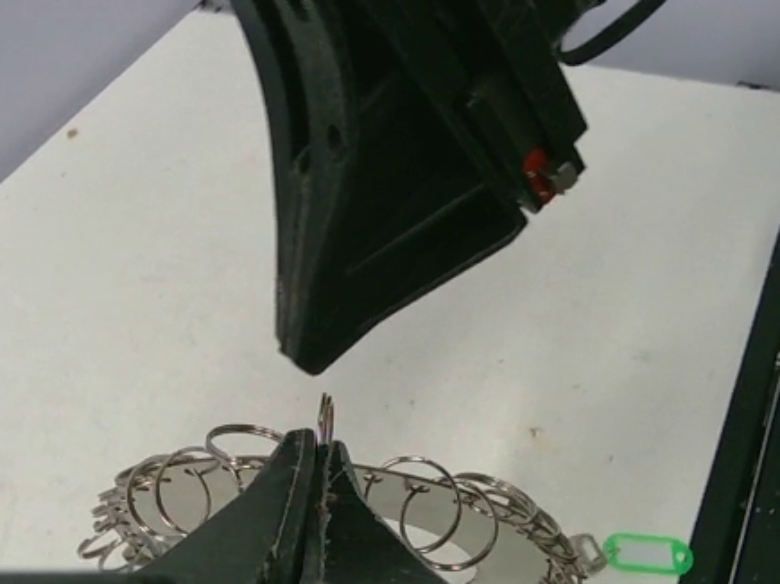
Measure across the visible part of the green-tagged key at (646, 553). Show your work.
Actual size ~ 4.9 cm
Opposite edges: (604, 550), (692, 558)
Size in the image = sqrt((692 - 604)**2 + (558 - 550)**2) = 88 px
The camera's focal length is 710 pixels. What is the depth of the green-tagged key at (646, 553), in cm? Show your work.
Depth = focal length * actual size / size in the image = 710 * 4.9 / 88 = 39.5 cm
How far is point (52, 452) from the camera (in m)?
0.52
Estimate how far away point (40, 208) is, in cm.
68.8
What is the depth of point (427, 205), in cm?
18.0
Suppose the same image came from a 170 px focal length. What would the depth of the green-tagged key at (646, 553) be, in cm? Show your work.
Depth = focal length * actual size / size in the image = 170 * 4.9 / 88 = 9.5 cm
